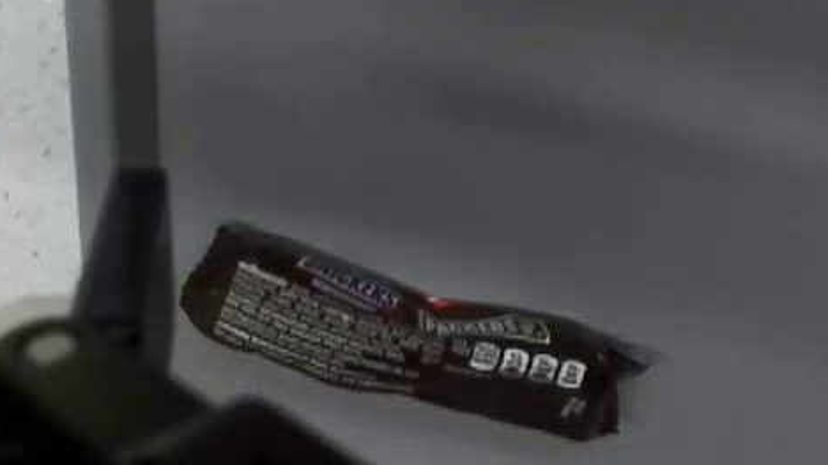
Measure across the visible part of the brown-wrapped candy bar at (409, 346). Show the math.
Actual size ≈ 2.9 cm
Edge pixels: (396, 393), (426, 293)
Size in pixels = √((426 − 396)² + (393 − 293)²) = 104 px
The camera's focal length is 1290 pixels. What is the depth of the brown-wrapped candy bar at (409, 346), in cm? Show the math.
Distance = focal length × actual size ÷ size in pixels = 1290 × 2.9 ÷ 104 = 36.0 cm
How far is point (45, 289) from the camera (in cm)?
38.3
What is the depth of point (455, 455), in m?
0.400
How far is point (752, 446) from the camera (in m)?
0.391
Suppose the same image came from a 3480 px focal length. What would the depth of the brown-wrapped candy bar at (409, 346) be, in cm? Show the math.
Distance = focal length × actual size ÷ size in pixels = 3480 × 2.9 ÷ 104 = 97.0 cm
